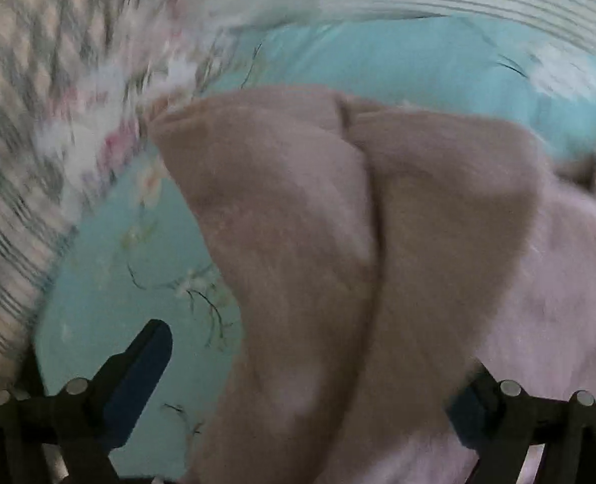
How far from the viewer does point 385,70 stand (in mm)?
255

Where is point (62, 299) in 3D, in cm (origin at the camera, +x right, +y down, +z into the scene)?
(-40.9, 10.3, 41.5)

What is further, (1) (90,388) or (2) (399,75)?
(2) (399,75)

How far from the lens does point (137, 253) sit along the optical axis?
1.175 feet

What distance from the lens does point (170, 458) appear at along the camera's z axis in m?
0.168

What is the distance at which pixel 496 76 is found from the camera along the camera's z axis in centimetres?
18.8

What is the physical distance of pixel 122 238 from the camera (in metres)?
0.393

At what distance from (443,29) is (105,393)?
1.152 feet

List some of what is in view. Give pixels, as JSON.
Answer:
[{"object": "garment", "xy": [447, 267]}]

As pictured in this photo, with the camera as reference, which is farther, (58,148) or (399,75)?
(58,148)

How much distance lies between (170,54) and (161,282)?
409 mm

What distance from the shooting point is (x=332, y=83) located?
28.7 cm

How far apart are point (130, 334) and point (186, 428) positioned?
16.5 cm

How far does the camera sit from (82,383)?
63mm

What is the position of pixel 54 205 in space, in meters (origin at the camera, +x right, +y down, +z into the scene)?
(-0.492, -0.071, 0.476)

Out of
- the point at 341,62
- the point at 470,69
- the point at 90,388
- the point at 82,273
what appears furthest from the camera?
the point at 82,273

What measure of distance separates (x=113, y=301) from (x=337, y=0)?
461mm

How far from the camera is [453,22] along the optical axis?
0.705 ft
